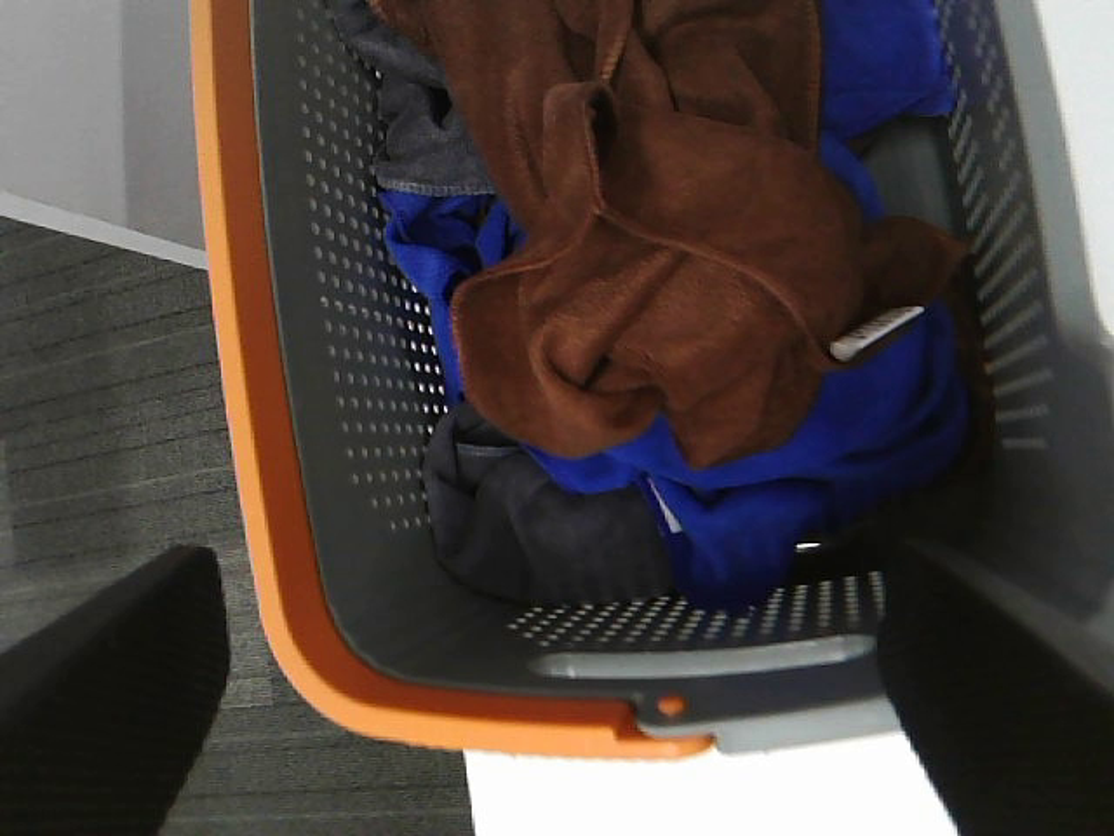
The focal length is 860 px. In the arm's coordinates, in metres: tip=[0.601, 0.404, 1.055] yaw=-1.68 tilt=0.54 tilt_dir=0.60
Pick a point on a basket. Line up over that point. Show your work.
Basket: at (333, 438)
Where the gripper would land: (758, 486)
Gap right in the image ≈ -0.157 m
Gap up in the image ≈ 0.017 m
Image right, in the arm's axes = (cos(yaw), sin(yaw)) = (cos(-1.68), sin(-1.68)) = (-0.109, -0.994)
Image up, in the arm's axes = (-sin(yaw), cos(yaw)) = (0.994, -0.109)
Move = gap right × image right + gap up × image up = -0.157 × (-0.109, -0.994) + 0.017 × (0.994, -0.109) = (0.034, 0.154) m
Goal = tip + move = (0.601, 0.404) + (0.034, 0.154) = (0.635, 0.558) m
Distance to move = √(0.034² + 0.154²) = 0.158 m
Lined up before the move (within 0.02 m)? 0.158 ≥ 0.02, so no
